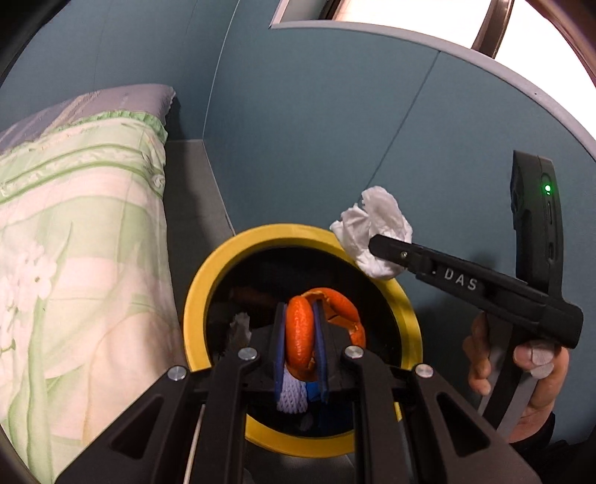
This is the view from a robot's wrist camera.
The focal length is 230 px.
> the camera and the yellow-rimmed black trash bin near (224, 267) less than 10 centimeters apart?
nope
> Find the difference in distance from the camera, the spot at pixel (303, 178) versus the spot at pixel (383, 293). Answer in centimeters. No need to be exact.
By about 21 centimeters.
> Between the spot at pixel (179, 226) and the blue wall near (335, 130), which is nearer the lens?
The blue wall near (335, 130) is closer to the camera.
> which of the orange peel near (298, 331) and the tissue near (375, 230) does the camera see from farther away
Looks like the tissue.
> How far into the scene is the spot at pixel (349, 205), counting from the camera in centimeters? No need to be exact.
I'd say 41 centimeters.
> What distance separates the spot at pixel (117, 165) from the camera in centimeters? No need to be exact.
Roughly 30 centimeters.
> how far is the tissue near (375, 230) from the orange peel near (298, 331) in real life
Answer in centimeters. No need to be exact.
About 11 centimeters.
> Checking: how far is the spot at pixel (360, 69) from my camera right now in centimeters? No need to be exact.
Around 30 centimeters.
